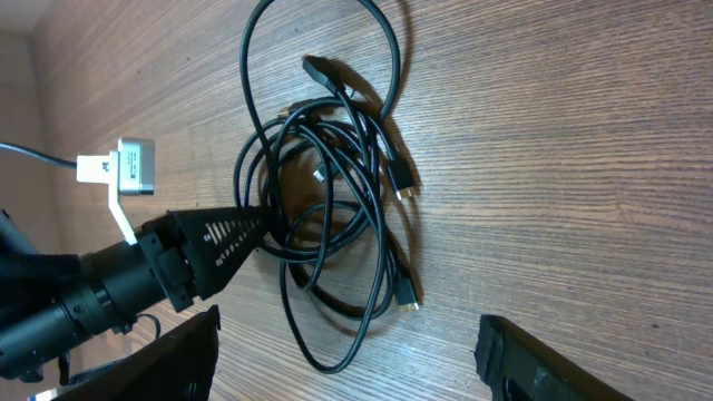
How far away is the small plug at (399, 170) from the hand's fingertips?
Roughly 165 millimeters.

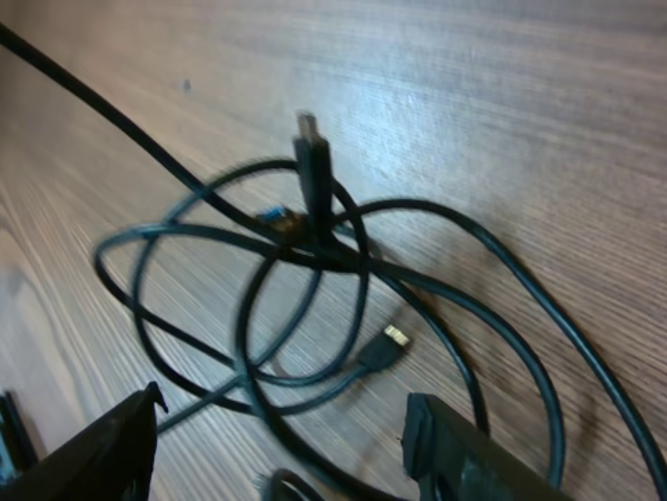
How far away is the black plug at (382, 350) from the hand's fingertips?
Roughly 149 millimeters.

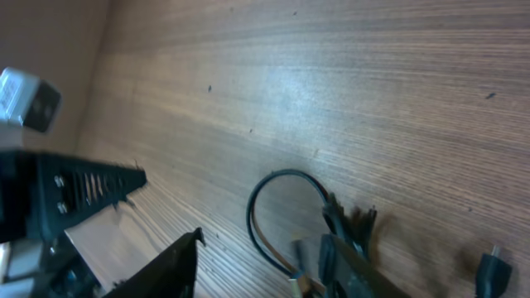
How far away is the small plug at (493, 272) from the hand's fingertips?
Roughly 214 millimeters.

